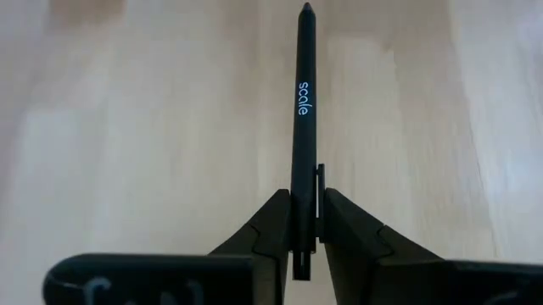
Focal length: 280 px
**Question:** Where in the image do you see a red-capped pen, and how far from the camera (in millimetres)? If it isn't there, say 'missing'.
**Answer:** missing

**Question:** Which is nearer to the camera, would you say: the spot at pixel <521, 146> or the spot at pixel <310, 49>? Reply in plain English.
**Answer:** The spot at pixel <310, 49>, by the look of it.

